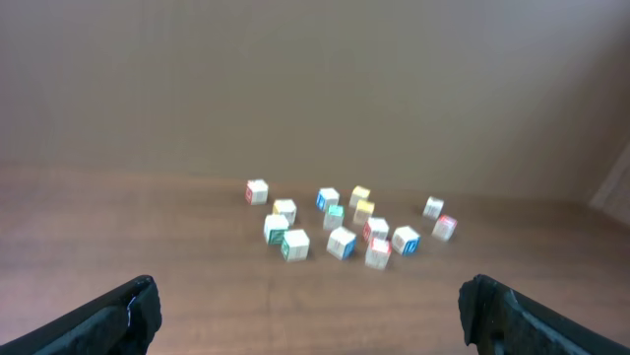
To pick up the wooden cube at pixel (342, 241), how wide is it across? Roughly is fine.
Side to side, the width of the wooden cube at pixel (342, 241) is about 39 mm.

What's the blue-marked cube at pixel (406, 240)'s width? Roughly is fine.
The blue-marked cube at pixel (406, 240) measures 44 mm across.

